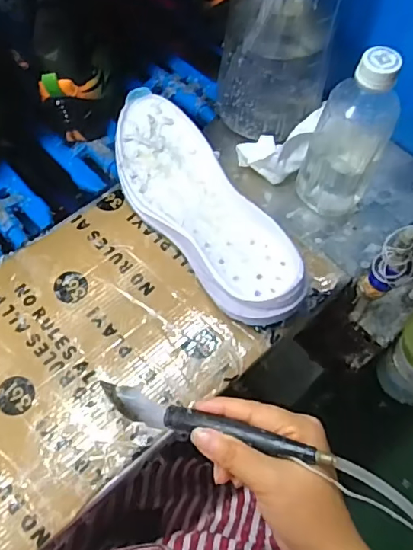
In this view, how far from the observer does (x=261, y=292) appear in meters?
0.465

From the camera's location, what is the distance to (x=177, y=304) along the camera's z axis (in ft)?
1.607

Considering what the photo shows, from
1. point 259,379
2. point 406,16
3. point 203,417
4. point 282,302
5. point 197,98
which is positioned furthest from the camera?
point 259,379

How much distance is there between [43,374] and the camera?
45.0 centimetres

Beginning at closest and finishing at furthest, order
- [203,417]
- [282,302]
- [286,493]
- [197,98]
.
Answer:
1. [286,493]
2. [203,417]
3. [282,302]
4. [197,98]

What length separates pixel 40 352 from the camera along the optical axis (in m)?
0.458

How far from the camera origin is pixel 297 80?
52.6 cm

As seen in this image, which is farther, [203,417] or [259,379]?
[259,379]

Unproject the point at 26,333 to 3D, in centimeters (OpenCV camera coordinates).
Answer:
(-16.9, 5.4, 46.7)

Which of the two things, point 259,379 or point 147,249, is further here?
point 259,379

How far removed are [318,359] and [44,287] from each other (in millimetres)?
377

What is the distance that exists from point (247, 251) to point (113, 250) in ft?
0.439

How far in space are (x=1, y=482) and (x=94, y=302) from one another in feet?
0.562

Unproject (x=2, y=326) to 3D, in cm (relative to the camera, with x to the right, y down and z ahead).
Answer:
(-19.3, 4.8, 46.8)

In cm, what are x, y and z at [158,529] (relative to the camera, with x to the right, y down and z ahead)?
(-5.4, 27.7, 56.9)

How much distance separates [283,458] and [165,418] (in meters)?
0.082

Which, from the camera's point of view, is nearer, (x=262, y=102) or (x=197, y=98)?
(x=262, y=102)

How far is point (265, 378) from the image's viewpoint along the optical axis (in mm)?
1230

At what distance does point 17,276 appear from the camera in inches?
19.37

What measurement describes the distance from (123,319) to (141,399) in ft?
0.419

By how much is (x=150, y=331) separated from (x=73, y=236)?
0.433 ft

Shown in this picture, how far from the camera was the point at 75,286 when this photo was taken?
1.605 ft

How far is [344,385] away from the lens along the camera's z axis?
4.116ft
